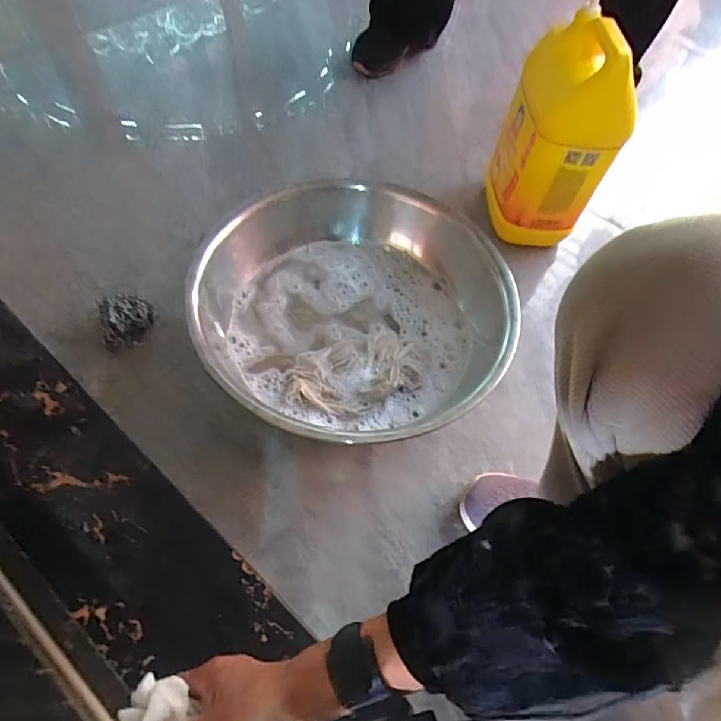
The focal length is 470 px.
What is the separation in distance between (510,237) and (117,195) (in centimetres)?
63.4

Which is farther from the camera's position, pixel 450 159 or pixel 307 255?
pixel 450 159

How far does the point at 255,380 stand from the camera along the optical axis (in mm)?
582

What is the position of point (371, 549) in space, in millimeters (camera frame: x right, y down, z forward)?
(12, 207, 517)

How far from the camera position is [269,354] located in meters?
0.61

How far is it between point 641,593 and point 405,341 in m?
0.43

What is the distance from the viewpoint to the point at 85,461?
546mm

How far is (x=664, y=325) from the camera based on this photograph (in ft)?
0.79

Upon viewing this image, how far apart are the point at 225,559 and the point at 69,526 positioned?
0.564ft

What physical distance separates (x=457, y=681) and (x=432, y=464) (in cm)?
28.6

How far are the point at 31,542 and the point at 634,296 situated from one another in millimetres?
589

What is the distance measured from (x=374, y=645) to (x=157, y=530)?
0.961 feet

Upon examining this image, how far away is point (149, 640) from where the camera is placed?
460 mm

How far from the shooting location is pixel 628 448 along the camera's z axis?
26.8 cm

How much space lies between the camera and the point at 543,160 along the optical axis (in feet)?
2.11

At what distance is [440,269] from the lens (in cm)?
67.4

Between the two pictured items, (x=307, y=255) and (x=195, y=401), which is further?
(x=307, y=255)

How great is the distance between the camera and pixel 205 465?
0.55 m

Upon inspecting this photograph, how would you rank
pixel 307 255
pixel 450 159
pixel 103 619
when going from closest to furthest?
pixel 103 619, pixel 307 255, pixel 450 159

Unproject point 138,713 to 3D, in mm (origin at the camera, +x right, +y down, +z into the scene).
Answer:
(-173, 276, 369)

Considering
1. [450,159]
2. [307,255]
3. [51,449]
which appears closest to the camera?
[51,449]

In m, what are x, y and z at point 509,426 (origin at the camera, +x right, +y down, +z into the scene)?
(0.193, 0.086, 0.615)
